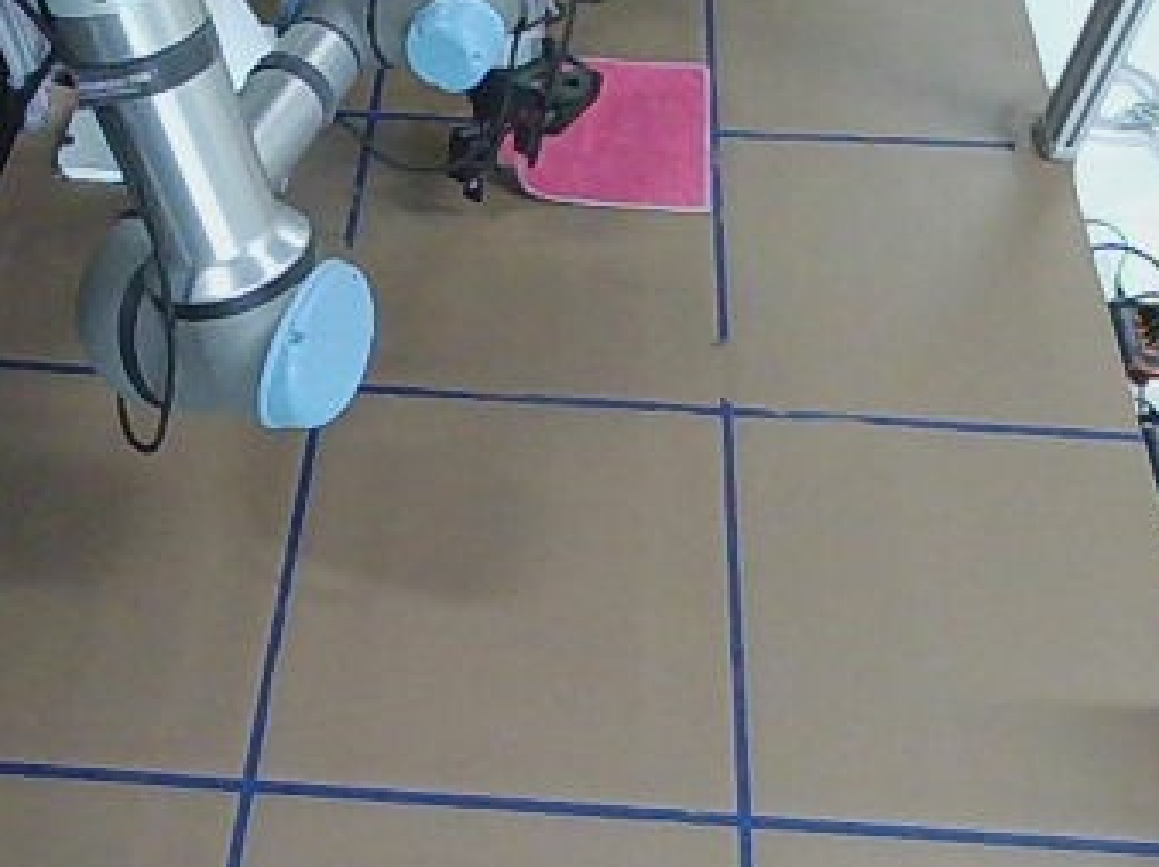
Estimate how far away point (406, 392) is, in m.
1.248
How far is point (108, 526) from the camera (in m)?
1.159
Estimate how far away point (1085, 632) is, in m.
1.098
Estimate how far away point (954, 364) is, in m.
1.269
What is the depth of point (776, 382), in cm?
125.8
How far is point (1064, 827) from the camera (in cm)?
100.2
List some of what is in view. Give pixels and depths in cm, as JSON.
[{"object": "pink and grey towel", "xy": [642, 138], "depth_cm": 144.8}, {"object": "orange connector box one", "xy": [1146, 330], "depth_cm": 137.0}, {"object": "grabber reach tool", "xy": [1129, 101], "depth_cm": 162.7}, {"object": "aluminium frame post", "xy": [1122, 5], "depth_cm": 126.3}]
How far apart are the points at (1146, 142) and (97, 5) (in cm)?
139.9
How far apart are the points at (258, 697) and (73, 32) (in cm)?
57.2
